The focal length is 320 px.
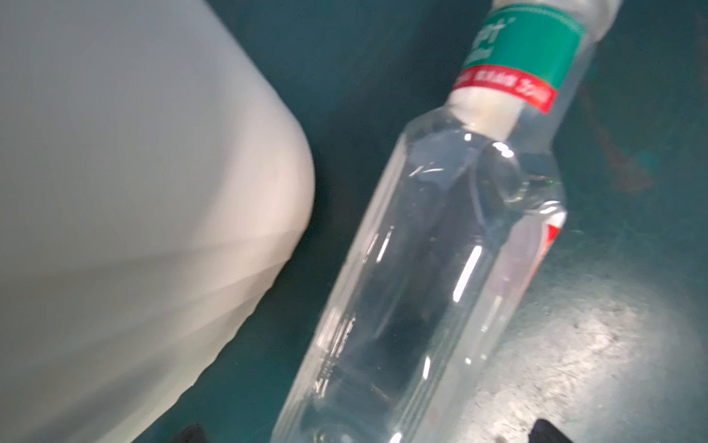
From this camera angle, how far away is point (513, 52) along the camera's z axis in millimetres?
108

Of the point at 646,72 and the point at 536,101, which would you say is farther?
the point at 646,72

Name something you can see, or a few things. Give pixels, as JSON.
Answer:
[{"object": "clear bottle", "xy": [434, 258]}]

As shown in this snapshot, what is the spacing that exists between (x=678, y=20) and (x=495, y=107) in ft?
0.368

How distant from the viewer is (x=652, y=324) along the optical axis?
0.144 metres

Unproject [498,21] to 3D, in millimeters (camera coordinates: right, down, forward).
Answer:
(50, -64, 114)

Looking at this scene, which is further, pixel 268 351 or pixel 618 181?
pixel 268 351

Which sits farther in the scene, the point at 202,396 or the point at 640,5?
the point at 202,396

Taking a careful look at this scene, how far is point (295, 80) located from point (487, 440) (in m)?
0.199

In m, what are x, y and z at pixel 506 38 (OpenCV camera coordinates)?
(0.051, -0.056, 0.110)

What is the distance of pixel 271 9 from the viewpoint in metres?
0.173

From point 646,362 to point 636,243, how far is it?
5.4 cm

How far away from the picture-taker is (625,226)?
146mm

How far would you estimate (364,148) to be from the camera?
166 mm

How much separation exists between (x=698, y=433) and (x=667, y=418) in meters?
0.015

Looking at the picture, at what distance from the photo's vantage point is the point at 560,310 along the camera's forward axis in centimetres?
15.1

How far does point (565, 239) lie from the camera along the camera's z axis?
0.150 metres

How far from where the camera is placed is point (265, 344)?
0.175 m
